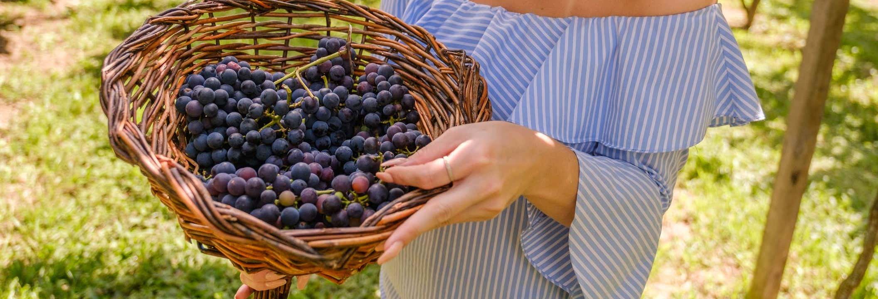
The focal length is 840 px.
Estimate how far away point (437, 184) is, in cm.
58.0
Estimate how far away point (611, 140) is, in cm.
75.1
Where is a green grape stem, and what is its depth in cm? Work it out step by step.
Location: (309, 66)
Edges: (274, 82), (346, 48)
Span in pixels = √((346 − 274)² + (82 − 48)²) = 80 px
Physical span ≈ 7.0 cm
Distance from the camera = focal length × physical span / span in pixels = 840 × 7.0 / 80 = 73.5 cm
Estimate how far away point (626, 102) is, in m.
0.75
